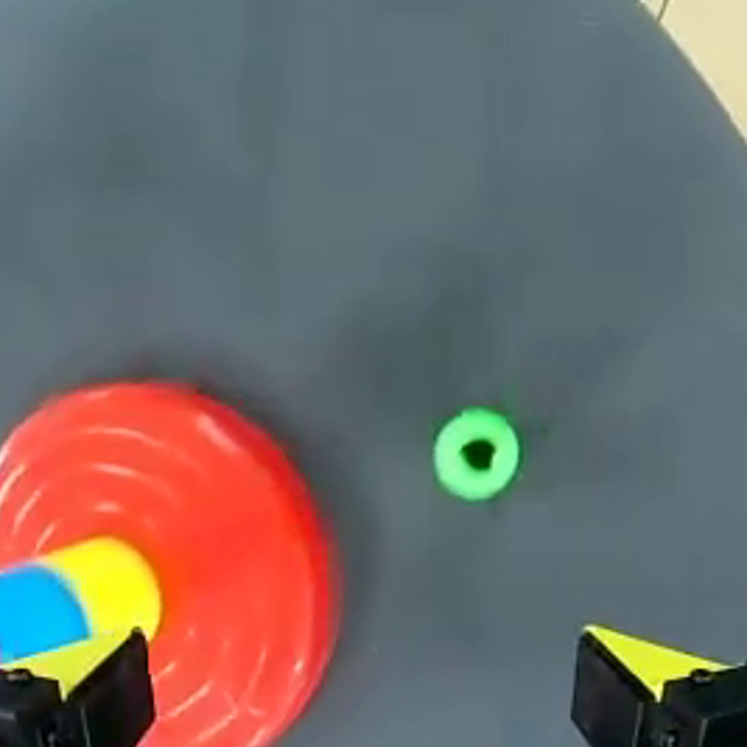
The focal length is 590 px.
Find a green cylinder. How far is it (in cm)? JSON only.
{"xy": [477, 454], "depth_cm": 17.4}
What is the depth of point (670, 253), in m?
0.218
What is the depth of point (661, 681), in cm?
7.8
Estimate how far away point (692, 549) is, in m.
0.213
